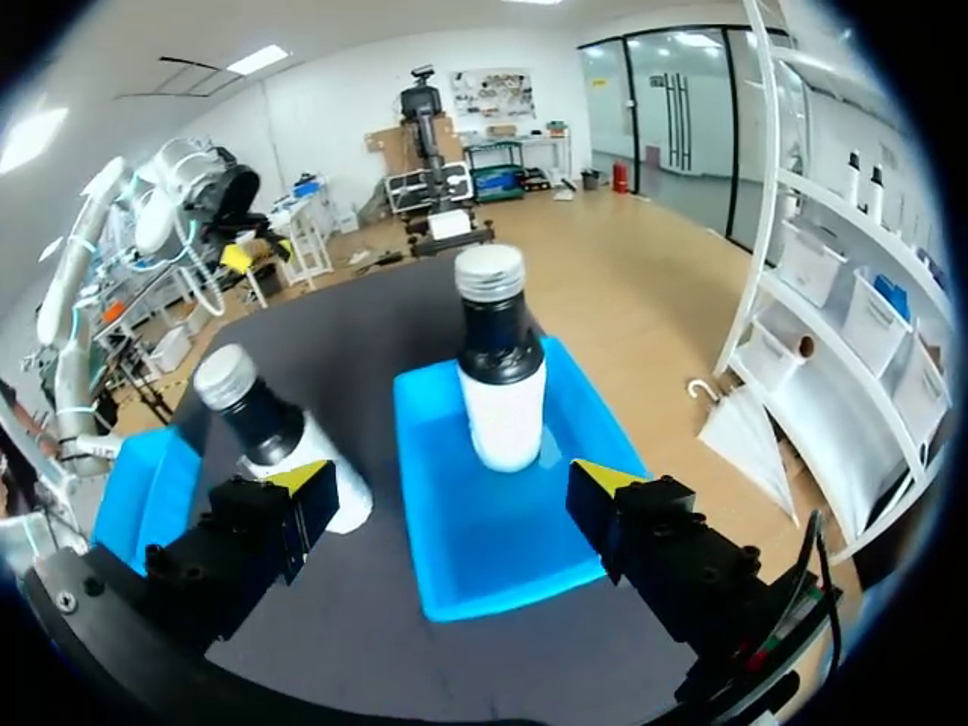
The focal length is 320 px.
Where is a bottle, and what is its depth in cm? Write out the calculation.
Pixel: (502, 371)
Edges: (458, 365), (542, 352)
Span in pixels = sqrt((542 - 458)**2 + (365 - 352)**2) = 85 px
Actual span ~ 5.7 cm
Distance = focal length * actual span / span in pixels = 320 * 5.7 / 85 = 21.5 cm
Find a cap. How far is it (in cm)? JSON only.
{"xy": [227, 374], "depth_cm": 14.5}
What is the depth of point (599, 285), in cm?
193.2
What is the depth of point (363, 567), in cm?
23.0
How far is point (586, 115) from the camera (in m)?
3.549
